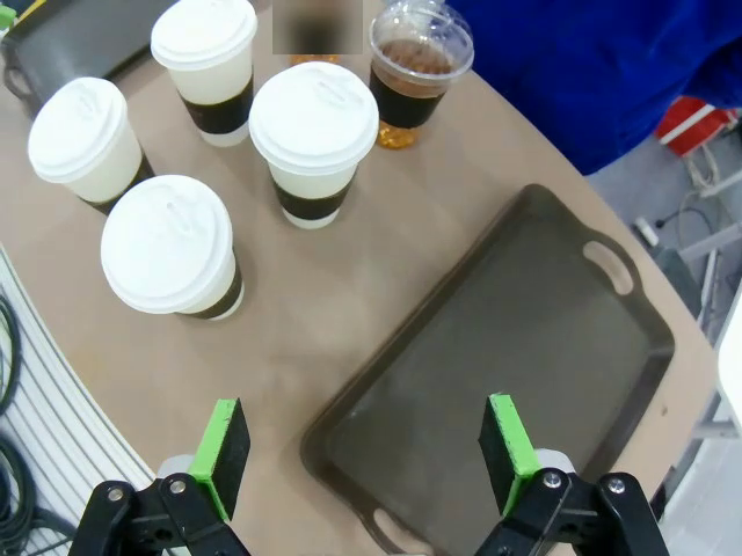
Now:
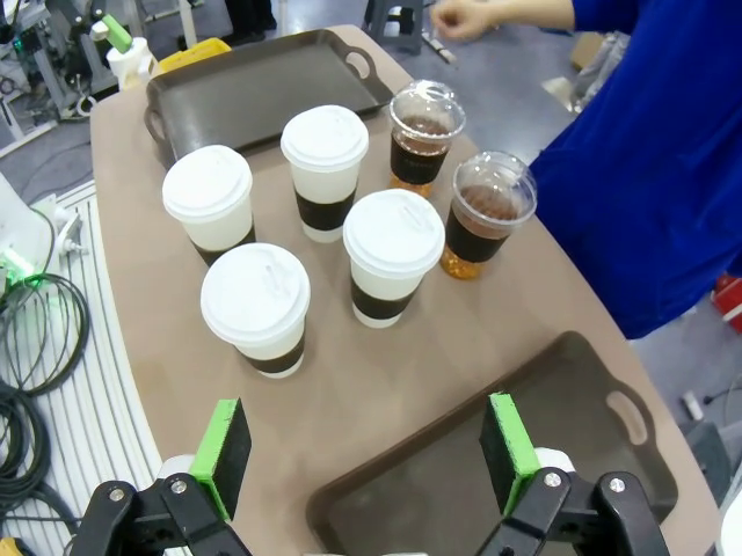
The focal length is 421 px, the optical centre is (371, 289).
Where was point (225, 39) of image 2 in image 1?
out of view
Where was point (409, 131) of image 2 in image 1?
out of view
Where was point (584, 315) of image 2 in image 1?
[540, 164]
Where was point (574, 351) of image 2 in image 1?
[539, 206]
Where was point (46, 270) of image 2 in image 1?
out of view
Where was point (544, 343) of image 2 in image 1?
[504, 202]
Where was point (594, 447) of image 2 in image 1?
[580, 305]
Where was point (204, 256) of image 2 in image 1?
[100, 209]
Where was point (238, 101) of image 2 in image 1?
[100, 22]
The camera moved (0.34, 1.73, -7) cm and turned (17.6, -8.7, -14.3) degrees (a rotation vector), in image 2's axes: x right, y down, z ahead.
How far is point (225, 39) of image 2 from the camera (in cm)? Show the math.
In image 1: out of view, so can't triangulate
Estimated depth ≈ 217.2 cm
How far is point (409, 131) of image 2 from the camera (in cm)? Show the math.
In image 1: out of view, so can't triangulate
Estimated depth ≈ 44.8 cm
